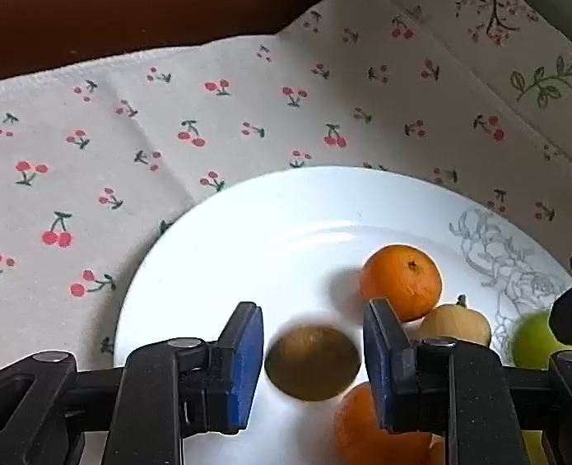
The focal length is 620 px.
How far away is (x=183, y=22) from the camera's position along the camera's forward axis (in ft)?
1.141

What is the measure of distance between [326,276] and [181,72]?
144 mm

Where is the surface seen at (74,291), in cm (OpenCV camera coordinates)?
(-8.1, 2.4, 22.5)

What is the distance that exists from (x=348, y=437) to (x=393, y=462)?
16 mm

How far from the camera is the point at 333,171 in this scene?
0.279 meters

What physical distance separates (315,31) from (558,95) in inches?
5.95

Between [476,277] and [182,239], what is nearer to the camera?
[182,239]

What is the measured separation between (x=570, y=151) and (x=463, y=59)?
78 millimetres

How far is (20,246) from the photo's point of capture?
0.756ft

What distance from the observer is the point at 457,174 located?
0.318 m

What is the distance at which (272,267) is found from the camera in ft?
0.811

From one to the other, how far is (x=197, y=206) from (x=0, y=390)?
6.36 inches

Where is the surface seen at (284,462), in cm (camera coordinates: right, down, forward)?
(-0.1, 7.6, 19.3)

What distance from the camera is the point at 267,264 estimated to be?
24.7 centimetres

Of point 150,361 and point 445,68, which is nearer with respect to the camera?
point 150,361

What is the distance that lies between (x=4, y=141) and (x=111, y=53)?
0.347 ft

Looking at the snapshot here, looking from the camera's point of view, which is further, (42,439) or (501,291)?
(501,291)

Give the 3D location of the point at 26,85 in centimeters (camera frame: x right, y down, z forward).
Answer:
(-13.3, -7.2, 28.7)

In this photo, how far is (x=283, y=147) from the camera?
0.306 metres

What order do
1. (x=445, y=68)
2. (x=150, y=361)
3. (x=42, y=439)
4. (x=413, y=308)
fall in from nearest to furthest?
(x=42, y=439)
(x=150, y=361)
(x=413, y=308)
(x=445, y=68)

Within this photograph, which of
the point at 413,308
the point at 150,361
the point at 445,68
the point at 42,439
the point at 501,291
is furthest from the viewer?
the point at 445,68

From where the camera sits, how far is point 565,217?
294 millimetres

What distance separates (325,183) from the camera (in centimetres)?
27.5
